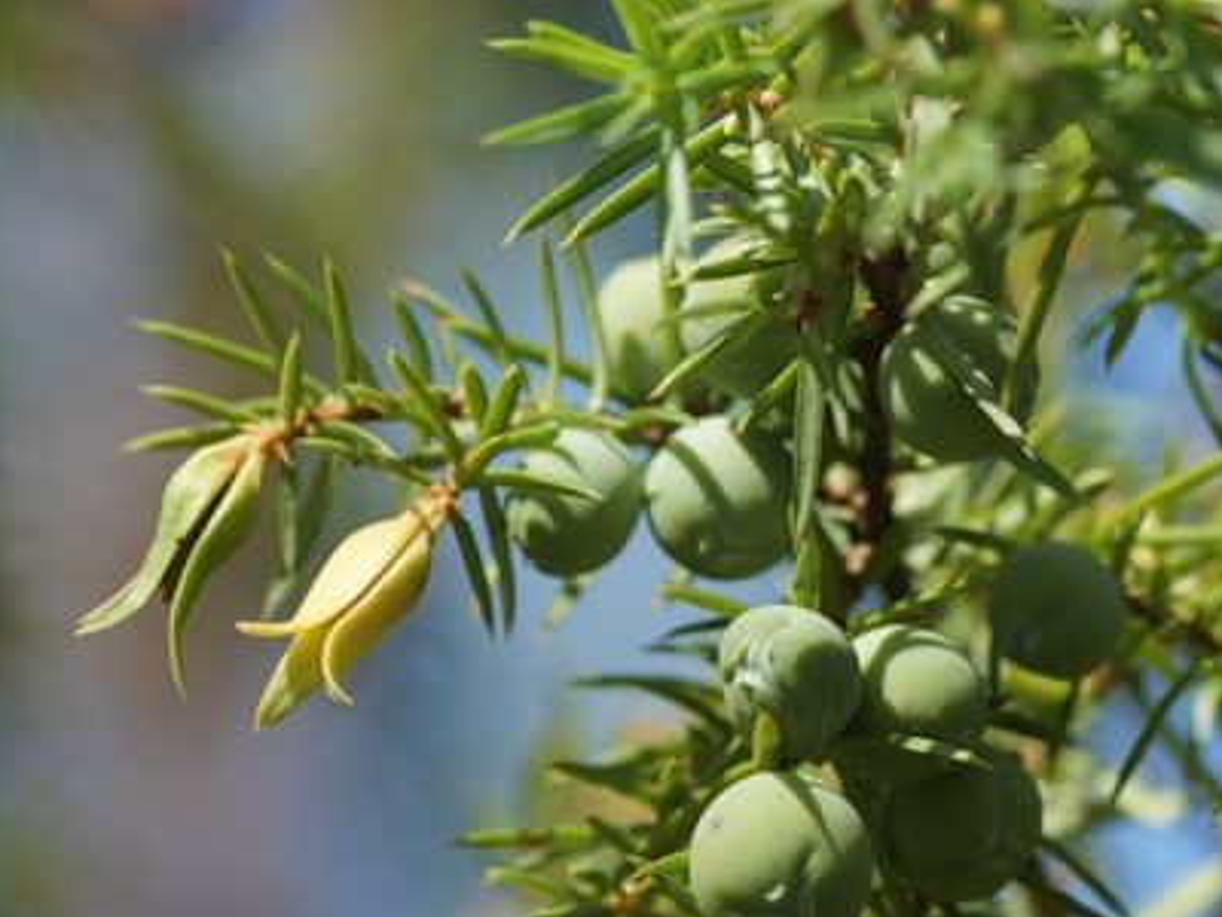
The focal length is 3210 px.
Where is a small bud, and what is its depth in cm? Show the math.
Pixel: (352, 606)
Edge pixels: (258, 729), (444, 490)
Size in the image = √((444 − 258)² + (729 − 490)²) = 303 px
True size ≈ 1.2 cm
Depth = focal length × true size / size in the image = 3210 × 1.2 / 303 = 12.7 cm
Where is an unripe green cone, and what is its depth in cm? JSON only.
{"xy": [780, 866], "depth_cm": 12.3}
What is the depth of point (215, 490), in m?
0.13
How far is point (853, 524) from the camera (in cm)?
14.3
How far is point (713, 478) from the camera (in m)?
0.13
